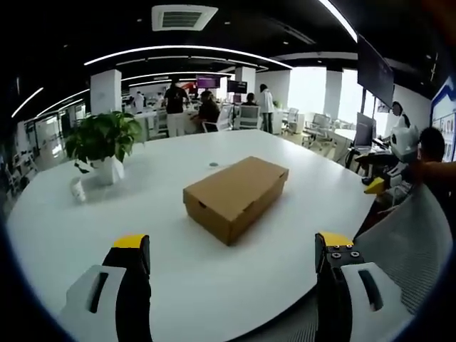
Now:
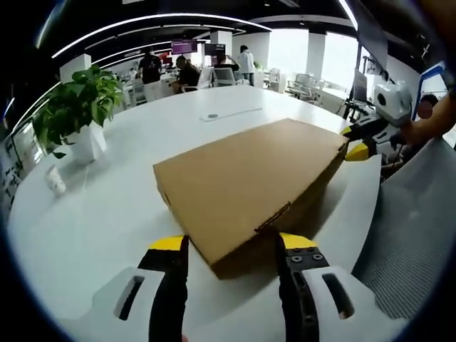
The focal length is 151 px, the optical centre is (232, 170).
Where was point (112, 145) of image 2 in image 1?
[129, 175]
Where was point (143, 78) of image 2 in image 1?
[167, 108]
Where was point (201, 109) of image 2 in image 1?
[210, 154]
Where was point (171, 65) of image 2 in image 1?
[196, 96]
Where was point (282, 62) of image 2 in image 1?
[301, 101]
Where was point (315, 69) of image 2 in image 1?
[332, 109]
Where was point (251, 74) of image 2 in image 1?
[270, 114]
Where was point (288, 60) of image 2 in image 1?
[307, 100]
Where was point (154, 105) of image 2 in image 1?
[171, 142]
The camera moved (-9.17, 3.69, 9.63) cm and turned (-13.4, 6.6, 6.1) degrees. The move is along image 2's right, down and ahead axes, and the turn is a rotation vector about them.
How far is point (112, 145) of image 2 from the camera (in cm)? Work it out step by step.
Same point in image 1: (129, 175)
Lens distortion: too large to triangulate
Estimated depth ~ 40.8 cm
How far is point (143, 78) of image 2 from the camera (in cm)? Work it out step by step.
Same point in image 1: (167, 108)
Lens distortion: too large to triangulate
Estimated depth ~ 196.5 cm
